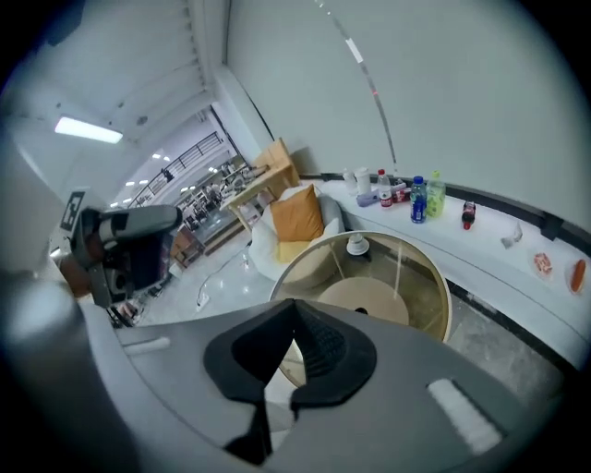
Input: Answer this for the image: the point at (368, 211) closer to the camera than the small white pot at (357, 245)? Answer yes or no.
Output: no
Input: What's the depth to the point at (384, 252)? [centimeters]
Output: 49.2 cm
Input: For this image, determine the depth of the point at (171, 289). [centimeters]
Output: 225.9 cm
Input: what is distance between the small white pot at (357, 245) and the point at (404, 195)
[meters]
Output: 0.481 m
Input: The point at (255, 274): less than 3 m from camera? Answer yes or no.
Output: yes
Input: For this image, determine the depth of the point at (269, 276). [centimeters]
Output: 104.5 cm
